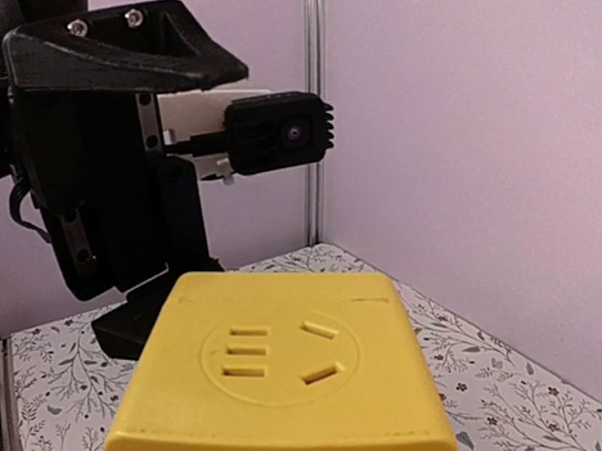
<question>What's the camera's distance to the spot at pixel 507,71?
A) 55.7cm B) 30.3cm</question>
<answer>A</answer>
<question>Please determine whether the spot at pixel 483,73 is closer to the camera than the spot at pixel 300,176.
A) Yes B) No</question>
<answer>A</answer>
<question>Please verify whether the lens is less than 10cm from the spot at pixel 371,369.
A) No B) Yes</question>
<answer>B</answer>
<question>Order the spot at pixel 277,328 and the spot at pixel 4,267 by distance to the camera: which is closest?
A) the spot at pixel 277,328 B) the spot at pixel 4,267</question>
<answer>A</answer>
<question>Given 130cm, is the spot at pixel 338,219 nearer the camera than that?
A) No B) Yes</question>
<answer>B</answer>
